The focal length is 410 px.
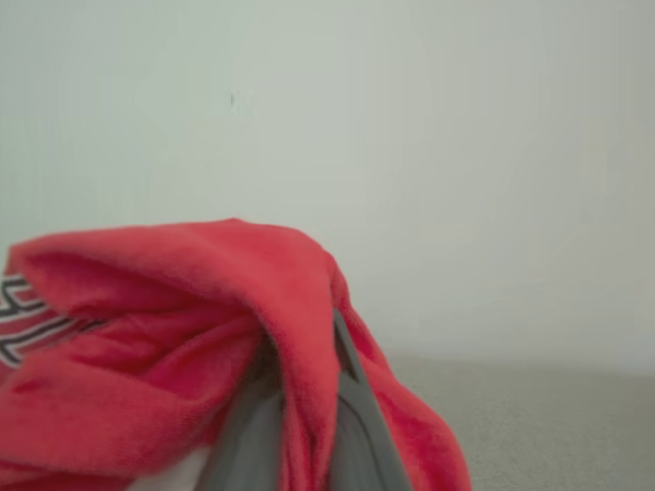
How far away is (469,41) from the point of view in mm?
517

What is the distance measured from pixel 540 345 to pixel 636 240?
222 millimetres

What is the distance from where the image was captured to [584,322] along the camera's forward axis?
2.289 ft

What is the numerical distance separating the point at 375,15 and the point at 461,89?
0.451 feet

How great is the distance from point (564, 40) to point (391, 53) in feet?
0.732

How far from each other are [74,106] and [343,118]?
31.0 cm

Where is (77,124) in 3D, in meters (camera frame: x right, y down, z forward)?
(-0.288, -0.139, 0.466)

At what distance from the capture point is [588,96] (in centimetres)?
56.6

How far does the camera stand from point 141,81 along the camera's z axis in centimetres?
46.7

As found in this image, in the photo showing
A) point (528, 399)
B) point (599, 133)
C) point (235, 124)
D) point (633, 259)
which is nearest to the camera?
point (528, 399)

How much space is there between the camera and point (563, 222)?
24.61 inches

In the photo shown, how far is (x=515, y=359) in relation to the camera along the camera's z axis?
2.280ft

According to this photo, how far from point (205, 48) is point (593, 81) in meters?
0.492

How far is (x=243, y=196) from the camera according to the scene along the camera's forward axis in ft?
1.728

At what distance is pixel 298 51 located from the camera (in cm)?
48.9

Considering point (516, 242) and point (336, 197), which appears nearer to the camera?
point (336, 197)

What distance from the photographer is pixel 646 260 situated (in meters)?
0.675

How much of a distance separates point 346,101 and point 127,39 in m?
0.253

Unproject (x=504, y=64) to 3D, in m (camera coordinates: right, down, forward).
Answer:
(0.217, -0.223, 0.533)

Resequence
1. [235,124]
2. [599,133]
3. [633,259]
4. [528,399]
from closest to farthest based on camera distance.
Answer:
[528,399], [235,124], [599,133], [633,259]

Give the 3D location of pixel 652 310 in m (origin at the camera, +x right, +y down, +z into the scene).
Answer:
(0.571, 0.113, 0.715)

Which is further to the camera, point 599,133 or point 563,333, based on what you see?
point 563,333

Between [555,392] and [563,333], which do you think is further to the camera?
[563,333]
